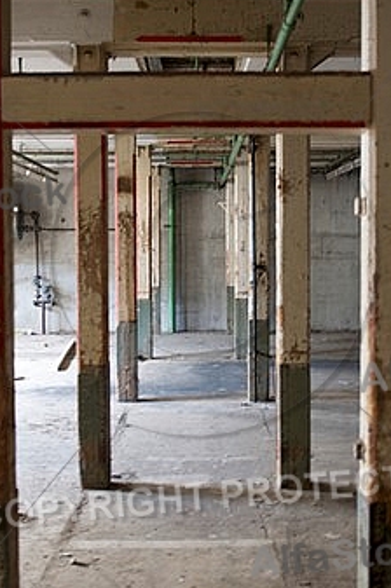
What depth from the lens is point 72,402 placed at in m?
7.96

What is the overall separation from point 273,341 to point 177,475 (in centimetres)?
676

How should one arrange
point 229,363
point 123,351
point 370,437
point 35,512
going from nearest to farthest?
1. point 370,437
2. point 35,512
3. point 123,351
4. point 229,363

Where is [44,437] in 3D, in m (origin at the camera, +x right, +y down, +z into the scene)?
(-1.18, 1.12, 6.51)

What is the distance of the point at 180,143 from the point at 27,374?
354 centimetres

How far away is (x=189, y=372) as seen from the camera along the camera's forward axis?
9911mm

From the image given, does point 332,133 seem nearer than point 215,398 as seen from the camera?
Yes

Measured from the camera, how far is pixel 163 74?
2.27 m

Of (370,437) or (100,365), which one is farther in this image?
(100,365)

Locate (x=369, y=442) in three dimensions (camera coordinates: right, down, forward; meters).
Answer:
(0.49, 0.42, 2.34)

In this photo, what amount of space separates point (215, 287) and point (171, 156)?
338cm

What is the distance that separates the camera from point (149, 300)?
1125 cm

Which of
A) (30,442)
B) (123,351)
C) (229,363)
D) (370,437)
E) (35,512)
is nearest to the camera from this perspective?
(370,437)

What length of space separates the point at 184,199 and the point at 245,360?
481 centimetres

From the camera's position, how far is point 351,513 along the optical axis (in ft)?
15.0

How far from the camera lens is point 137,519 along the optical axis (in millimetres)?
4539

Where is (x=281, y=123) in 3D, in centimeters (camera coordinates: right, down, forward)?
(24, -47, 226)

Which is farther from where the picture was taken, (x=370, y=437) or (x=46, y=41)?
(x=46, y=41)

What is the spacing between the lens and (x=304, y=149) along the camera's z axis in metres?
5.10

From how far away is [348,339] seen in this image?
525 inches

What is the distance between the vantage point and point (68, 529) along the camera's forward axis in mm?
4374

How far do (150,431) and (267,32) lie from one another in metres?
3.30

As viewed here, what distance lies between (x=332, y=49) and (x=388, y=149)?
3146 millimetres
